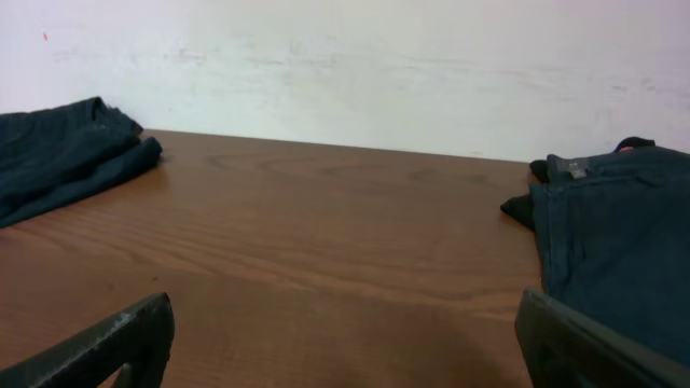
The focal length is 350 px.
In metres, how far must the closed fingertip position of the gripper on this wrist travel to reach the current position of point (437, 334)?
0.223

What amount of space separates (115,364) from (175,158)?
1.824ft

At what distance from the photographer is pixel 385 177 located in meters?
0.527

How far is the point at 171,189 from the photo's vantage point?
0.489 meters

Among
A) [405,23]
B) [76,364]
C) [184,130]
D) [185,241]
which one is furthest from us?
[184,130]

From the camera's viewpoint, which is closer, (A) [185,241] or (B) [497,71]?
(A) [185,241]

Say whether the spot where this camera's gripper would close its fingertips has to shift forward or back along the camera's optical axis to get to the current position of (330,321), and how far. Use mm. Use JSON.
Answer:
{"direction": "forward", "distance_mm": 202}

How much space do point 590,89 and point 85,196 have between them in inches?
28.32

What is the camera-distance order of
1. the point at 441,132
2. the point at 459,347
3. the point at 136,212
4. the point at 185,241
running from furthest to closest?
1. the point at 441,132
2. the point at 136,212
3. the point at 185,241
4. the point at 459,347

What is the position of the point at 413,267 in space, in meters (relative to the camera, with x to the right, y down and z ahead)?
(0.073, 0.077, 0.356)

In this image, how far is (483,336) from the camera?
28.5 cm

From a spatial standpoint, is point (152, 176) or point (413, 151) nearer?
point (152, 176)

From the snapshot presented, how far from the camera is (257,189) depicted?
0.491 meters

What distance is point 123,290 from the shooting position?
1.066ft

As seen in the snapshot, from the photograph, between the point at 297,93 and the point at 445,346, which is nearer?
the point at 445,346

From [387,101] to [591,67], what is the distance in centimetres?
29.0

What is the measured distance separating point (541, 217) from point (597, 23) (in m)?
0.281

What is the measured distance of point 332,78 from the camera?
0.570m

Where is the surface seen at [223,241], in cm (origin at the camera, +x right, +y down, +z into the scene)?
(-13.2, 5.5, 38.9)

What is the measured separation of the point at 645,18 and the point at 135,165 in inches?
28.50

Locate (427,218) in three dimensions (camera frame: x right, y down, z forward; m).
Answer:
(0.106, 0.032, 0.434)

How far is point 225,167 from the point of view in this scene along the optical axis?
0.548m

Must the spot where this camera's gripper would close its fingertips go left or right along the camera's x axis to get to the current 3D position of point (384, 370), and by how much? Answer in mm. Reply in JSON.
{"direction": "right", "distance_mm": 32}

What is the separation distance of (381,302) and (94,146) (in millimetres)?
453

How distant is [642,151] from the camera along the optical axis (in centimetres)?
44.5

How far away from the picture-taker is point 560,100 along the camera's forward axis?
51.6cm

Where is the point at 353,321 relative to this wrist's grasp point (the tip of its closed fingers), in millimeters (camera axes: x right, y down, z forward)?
(10, 75, 203)
